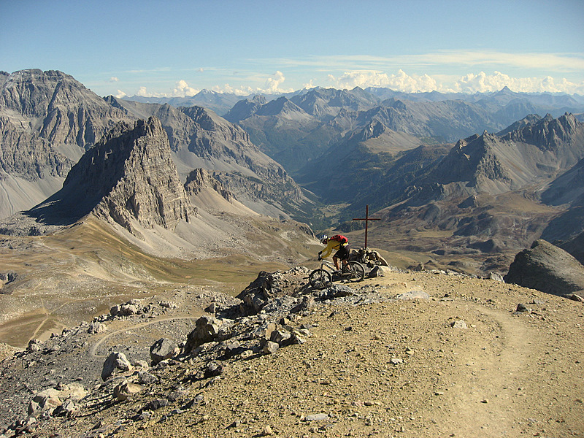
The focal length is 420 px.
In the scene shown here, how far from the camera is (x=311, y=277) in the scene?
1467 inches

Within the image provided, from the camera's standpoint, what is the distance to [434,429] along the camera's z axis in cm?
1562

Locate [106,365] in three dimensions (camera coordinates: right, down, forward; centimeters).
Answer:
(-1638, 1295, 3684)

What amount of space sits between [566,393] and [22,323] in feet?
248

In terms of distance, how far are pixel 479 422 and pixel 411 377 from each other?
3463 mm

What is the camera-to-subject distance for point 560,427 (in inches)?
628

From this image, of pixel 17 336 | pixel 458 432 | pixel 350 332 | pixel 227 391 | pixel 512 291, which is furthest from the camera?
pixel 17 336

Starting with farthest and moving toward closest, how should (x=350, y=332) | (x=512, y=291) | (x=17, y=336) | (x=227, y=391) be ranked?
(x=17, y=336) → (x=512, y=291) → (x=350, y=332) → (x=227, y=391)

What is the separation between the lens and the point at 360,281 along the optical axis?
115 feet

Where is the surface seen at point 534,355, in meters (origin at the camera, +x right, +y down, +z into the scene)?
(12.41, 7.00, 21.28)

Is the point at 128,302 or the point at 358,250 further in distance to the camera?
the point at 128,302

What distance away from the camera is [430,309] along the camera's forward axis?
27.2 metres

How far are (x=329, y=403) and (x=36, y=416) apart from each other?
23643 mm

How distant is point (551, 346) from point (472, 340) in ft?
13.4

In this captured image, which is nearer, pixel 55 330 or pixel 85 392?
pixel 85 392

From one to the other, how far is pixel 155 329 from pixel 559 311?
147 feet

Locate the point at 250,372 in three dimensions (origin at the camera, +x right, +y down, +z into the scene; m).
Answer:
(-2.15, 8.03, 21.75)

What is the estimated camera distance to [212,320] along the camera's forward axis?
108 ft

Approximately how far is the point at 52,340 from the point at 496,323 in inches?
1923

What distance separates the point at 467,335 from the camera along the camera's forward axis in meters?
23.3

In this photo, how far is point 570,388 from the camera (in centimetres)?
1825

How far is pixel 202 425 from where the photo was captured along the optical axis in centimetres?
1780

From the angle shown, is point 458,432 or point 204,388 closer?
point 458,432
